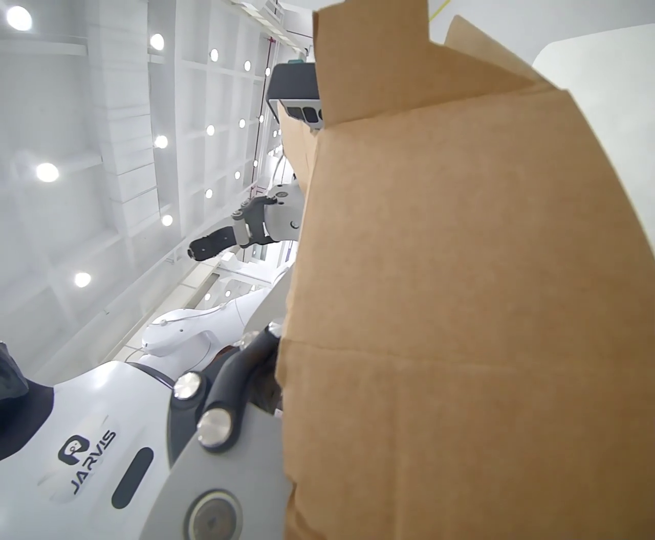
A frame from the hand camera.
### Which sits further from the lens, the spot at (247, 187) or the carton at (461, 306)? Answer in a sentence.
Comparing the carton at (461, 306) with the spot at (247, 187), the object at greater depth is the spot at (247, 187).

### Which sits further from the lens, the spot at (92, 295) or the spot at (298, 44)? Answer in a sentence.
Comparing the spot at (298, 44) with the spot at (92, 295), the object at greater depth is the spot at (298, 44).

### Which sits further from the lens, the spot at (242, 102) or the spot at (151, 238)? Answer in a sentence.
Comparing the spot at (151, 238) with the spot at (242, 102), the object at greater depth is the spot at (242, 102).

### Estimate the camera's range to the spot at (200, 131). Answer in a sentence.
Along the camera's viewing axis, the spot at (200, 131) is 5.06 meters out.

